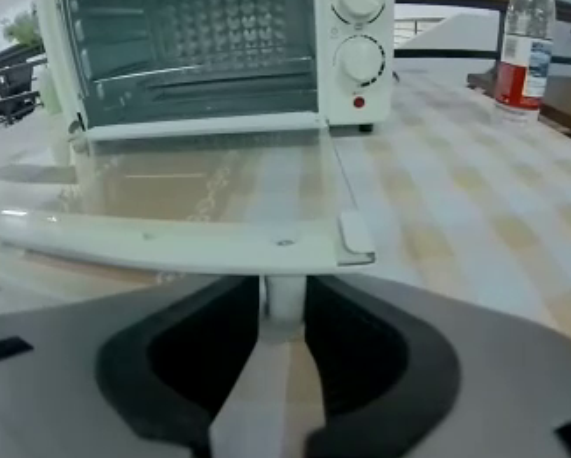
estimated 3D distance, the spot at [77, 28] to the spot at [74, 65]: 0.051m
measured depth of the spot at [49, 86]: 0.483m
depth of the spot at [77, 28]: 0.227m
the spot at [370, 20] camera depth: 0.190m
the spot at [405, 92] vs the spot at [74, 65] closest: the spot at [74, 65]
